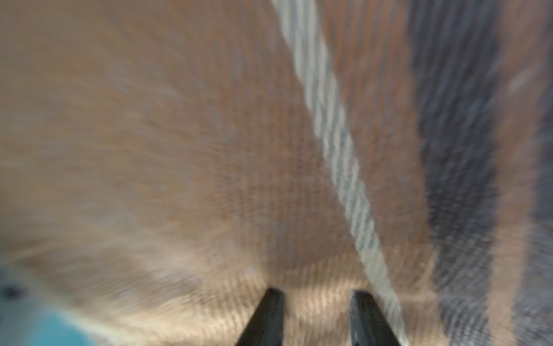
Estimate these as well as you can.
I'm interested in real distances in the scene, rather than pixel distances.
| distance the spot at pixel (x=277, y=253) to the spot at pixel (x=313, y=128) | 0.045 metres |
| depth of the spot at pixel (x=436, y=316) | 0.094 metres |
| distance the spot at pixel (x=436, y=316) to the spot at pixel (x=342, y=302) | 0.039 metres |
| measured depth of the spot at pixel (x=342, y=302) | 0.094 metres |
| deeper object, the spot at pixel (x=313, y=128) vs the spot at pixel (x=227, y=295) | the spot at pixel (x=227, y=295) |
